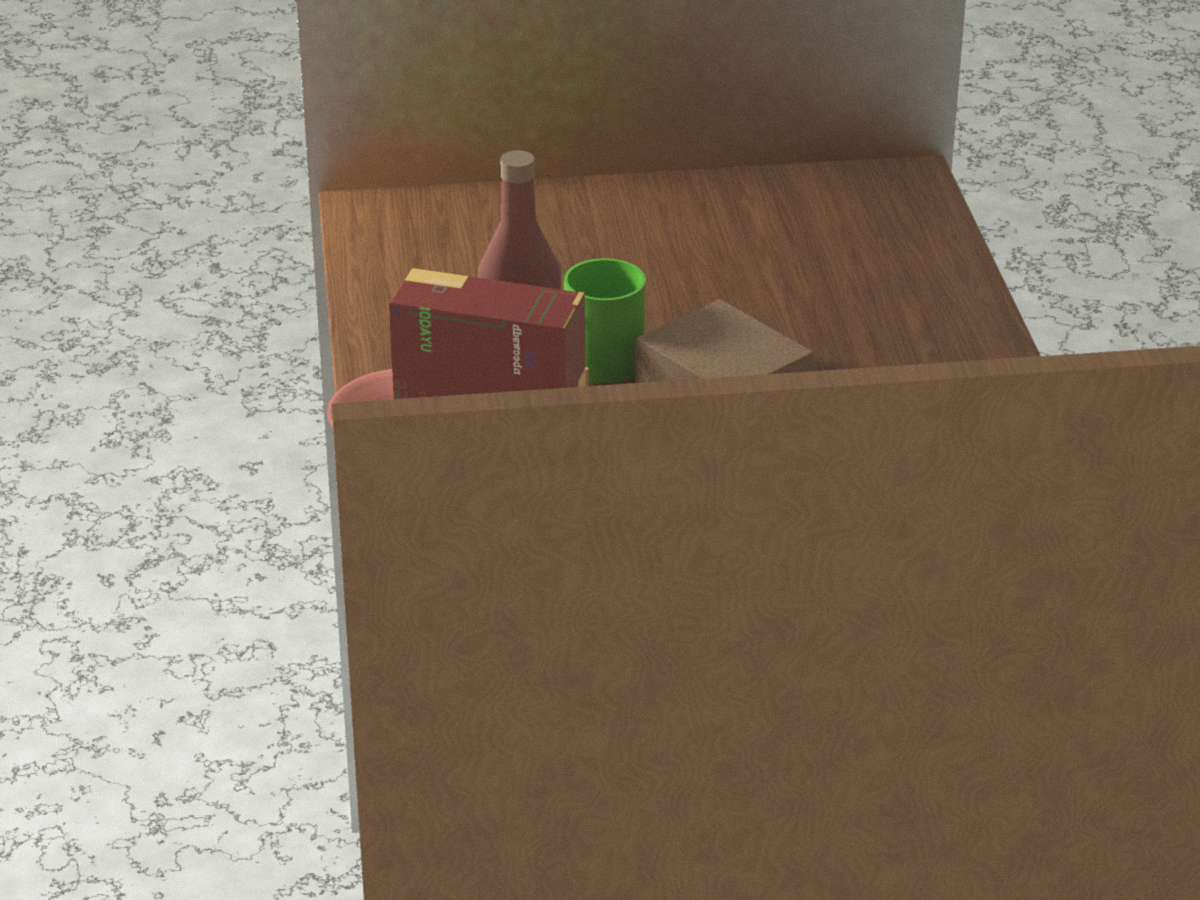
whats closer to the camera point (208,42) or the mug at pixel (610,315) The mug at pixel (610,315)
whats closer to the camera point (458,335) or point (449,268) Point (458,335)
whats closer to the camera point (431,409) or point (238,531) Point (431,409)
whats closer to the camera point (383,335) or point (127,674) Point (383,335)
